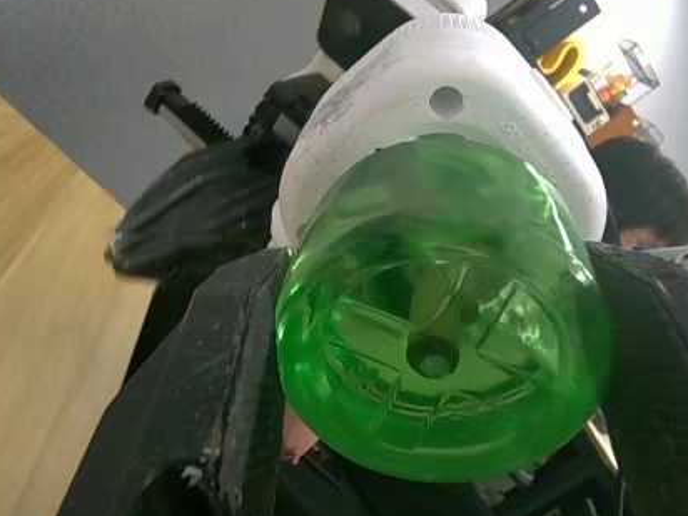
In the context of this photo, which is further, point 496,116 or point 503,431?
point 496,116

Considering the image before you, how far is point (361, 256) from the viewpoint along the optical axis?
0.267 ft

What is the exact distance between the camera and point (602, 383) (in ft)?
0.27

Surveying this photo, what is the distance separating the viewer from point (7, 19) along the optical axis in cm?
68.5

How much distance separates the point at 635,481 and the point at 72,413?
1.242ft

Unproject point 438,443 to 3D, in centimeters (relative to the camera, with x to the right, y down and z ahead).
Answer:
(1.3, 2.5, 9.0)

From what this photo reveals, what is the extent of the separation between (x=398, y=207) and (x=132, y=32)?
70.9cm

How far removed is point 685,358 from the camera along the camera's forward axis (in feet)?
0.22

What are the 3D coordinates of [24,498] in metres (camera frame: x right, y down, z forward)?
(-0.155, 0.116, 0.339)

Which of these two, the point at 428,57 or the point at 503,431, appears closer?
the point at 503,431

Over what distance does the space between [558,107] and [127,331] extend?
1.403 ft

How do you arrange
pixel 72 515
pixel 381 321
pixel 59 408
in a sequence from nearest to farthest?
pixel 72 515 < pixel 381 321 < pixel 59 408

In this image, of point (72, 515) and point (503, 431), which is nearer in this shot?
point (72, 515)

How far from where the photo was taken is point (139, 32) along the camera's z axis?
2.331 feet

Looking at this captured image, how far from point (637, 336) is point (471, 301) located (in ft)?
0.07

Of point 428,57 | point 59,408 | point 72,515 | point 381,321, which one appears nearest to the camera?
point 72,515

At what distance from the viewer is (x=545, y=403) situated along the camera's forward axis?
85 millimetres

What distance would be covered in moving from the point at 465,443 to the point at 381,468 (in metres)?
0.01

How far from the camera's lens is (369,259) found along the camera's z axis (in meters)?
0.08

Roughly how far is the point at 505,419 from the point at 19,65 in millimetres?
763

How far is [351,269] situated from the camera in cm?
8.2

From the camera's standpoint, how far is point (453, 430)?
0.09 meters

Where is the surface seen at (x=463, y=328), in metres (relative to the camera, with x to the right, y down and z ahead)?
(0.015, 0.009, 0.083)
